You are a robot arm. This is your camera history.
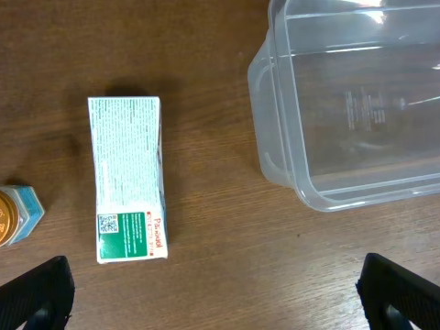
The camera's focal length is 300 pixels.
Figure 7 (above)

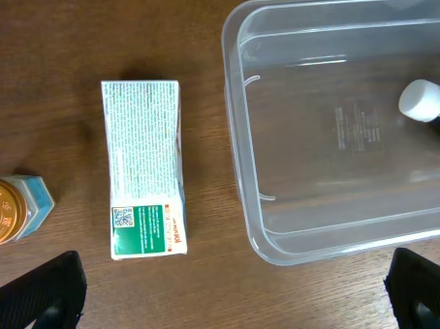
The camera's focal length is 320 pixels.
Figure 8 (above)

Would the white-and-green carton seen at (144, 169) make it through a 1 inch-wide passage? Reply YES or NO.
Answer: NO
